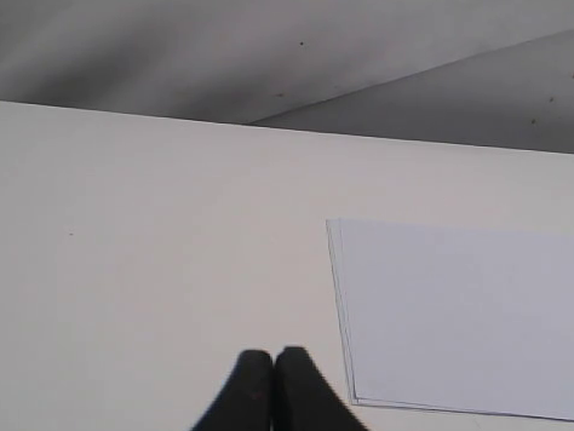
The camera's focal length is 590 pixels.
end effector approach offset of the paper seen at (x=497, y=322)	27.7 cm
the paper seen at (x=497, y=322) horizontal side vs hand	right
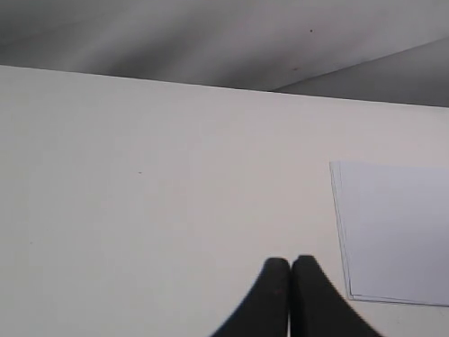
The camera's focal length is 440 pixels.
end effector approach offset of the paper seen at (x=443, y=237)	27.7 cm
the paper seen at (x=443, y=237) horizontal side vs hand	right
